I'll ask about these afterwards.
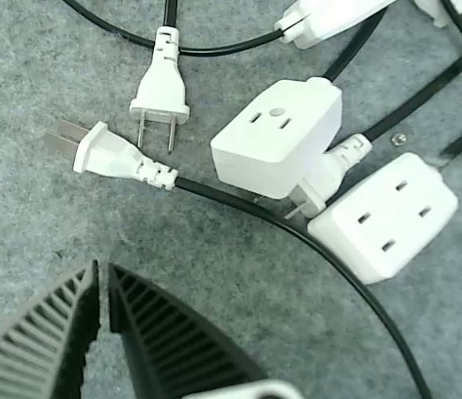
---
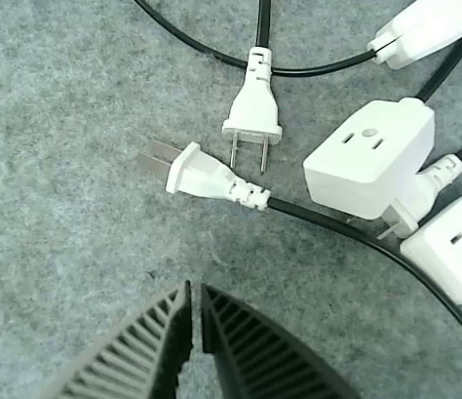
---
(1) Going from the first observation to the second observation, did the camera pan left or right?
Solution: left
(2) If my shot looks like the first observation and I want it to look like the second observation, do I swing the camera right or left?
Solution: left
